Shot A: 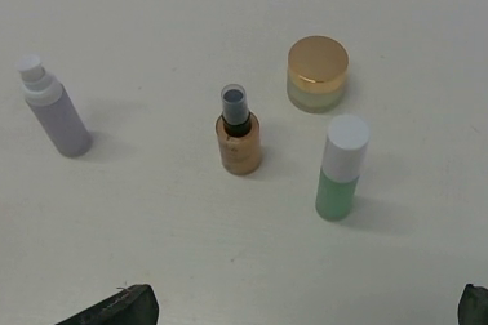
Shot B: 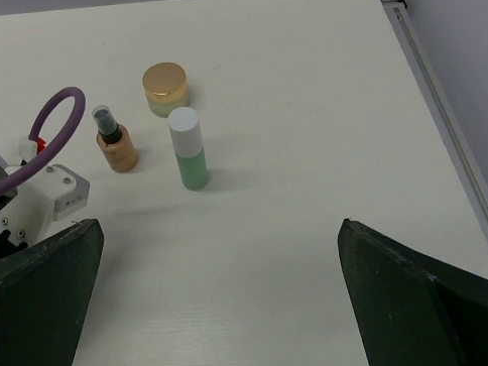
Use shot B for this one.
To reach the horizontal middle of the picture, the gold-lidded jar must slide right.
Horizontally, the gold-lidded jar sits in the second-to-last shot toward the right.
